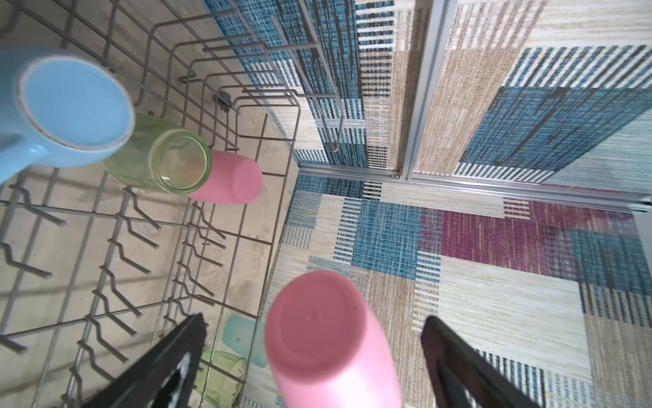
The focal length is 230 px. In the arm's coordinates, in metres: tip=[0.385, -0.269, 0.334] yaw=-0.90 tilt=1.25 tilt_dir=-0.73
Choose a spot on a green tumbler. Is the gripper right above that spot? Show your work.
Green tumbler: pixel (161, 162)
Going straight down, the gripper lands: left of the image
Offset right in the image ≈ 0.092 m
Offset up in the image ≈ 0.042 m
Image right, in the arm's axes = (cos(yaw), sin(yaw)) = (cos(-0.90), sin(-0.90)) = (0.622, -0.783)
Image up, in the arm's axes = (-sin(yaw), cos(yaw)) = (0.783, 0.622)
Move = offset right × image right + offset up × image up = 0.092 × (0.622, -0.783) + 0.042 × (0.783, 0.622) = (0.090, -0.046) m
New position = tip + move = (0.385, -0.269) + (0.090, -0.046) = (0.475, -0.315) m
Length of the move = √(0.090² + (-0.046)²) = 0.101 m
Lined up (within 0.02 m)? 0.101 ≥ 0.02, so no
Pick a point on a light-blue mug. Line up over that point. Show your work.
Light-blue mug: pixel (66, 109)
Going straight down, the gripper lands: left of the image
Offset right in the image ≈ 0.026 m
Offset up in the image ≈ 0.084 m
Image right, in the arm's axes = (cos(yaw), sin(yaw)) = (cos(-0.90), sin(-0.90)) = (0.622, -0.783)
Image up, in the arm's axes = (-sin(yaw), cos(yaw)) = (0.783, 0.622)
Move = offset right × image right + offset up × image up = 0.026 × (0.622, -0.783) + 0.084 × (0.783, 0.622) = (0.082, 0.032) m
New position = tip + move = (0.385, -0.269) + (0.082, 0.032) = (0.467, -0.237) m
Length of the move = √(0.082² + 0.032²) = 0.088 m
Lined up before the move (within 0.02 m)? 0.088 ≥ 0.02, so no
